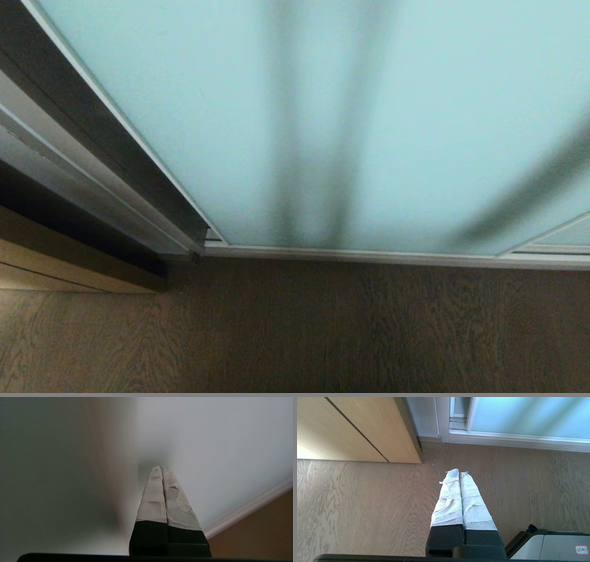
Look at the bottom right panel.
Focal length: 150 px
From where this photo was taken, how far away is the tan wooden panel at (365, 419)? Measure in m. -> 0.400 meters
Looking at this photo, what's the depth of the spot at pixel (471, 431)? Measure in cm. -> 70.3 centimeters
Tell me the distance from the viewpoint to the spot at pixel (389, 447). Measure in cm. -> 56.0 centimeters
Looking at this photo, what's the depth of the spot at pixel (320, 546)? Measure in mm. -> 630 millimeters
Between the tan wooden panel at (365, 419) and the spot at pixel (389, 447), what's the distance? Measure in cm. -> 16.5 centimeters
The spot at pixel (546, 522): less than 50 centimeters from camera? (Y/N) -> N
